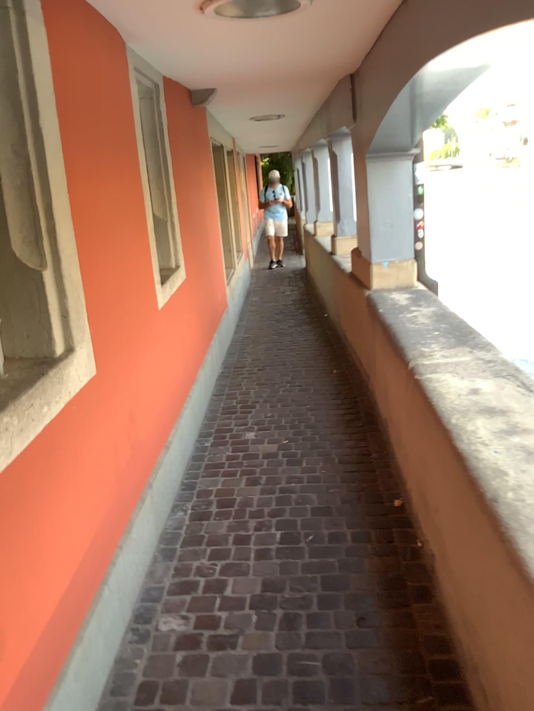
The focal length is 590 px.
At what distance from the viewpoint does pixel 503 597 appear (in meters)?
1.31

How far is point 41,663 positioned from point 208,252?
361 cm

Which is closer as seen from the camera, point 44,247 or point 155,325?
point 44,247

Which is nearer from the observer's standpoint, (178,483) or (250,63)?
(178,483)

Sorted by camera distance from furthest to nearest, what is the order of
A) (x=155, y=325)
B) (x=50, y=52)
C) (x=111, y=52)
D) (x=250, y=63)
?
(x=250, y=63) → (x=155, y=325) → (x=111, y=52) → (x=50, y=52)

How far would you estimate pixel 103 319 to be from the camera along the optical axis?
2020 mm

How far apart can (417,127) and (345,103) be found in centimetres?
146

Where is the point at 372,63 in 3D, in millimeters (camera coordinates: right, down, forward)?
(527, -1462, 2961)

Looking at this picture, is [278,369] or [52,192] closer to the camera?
[52,192]

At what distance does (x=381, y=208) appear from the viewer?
3910 mm

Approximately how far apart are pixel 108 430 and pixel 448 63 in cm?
169

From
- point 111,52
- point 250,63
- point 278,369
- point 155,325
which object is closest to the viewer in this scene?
point 111,52

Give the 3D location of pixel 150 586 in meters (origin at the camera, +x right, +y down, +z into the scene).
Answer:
(-0.44, 0.88, 2.21)

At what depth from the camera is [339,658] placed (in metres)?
1.81

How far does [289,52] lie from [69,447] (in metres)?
2.28

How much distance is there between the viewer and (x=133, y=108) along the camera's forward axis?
2.55 meters

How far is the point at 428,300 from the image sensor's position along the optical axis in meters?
3.41

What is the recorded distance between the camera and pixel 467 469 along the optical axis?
160 centimetres

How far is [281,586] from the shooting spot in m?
2.16

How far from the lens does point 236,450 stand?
10.9ft

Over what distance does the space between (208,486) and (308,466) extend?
1.73 ft

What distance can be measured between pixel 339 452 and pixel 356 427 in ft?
1.13

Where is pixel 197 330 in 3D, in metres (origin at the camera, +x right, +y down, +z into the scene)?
(-0.48, -0.16, 3.98)
